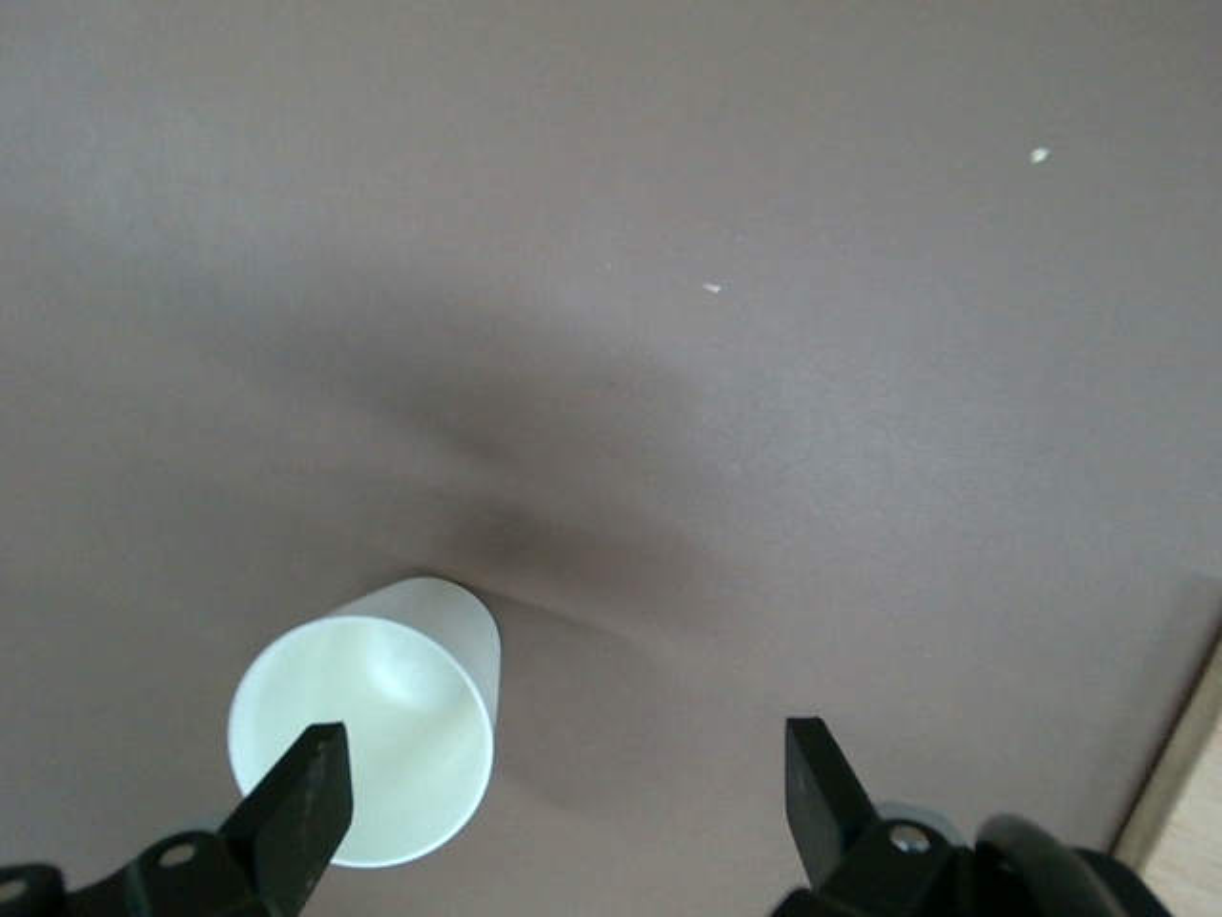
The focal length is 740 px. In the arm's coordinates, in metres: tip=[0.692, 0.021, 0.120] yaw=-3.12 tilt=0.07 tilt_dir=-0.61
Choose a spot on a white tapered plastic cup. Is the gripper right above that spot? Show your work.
White tapered plastic cup: at (401, 667)
Spot straight below the gripper: (602, 594)
Error right in the image ≈ -0.080 m
Error up in the image ≈ -0.029 m
Image right, in the arm's axes = (cos(yaw), sin(yaw)) = (cos(-3.12), sin(-3.12)) = (-1.000, -0.022)
Image up, in the arm's axes = (-sin(yaw), cos(yaw)) = (0.022, -1.000)
Move = error right × image right + error up × image up = -0.080 × (-1.000, -0.022) + (-0.029) × (0.022, -1.000) = (0.079, 0.031) m
New position = tip + move = (0.692, 0.021) + (0.079, 0.031) = (0.771, 0.052) m
Distance to move = √(0.079² + 0.031²) = 0.085 m
Lined up (within 0.02 m)? 0.085 ≥ 0.02, so no
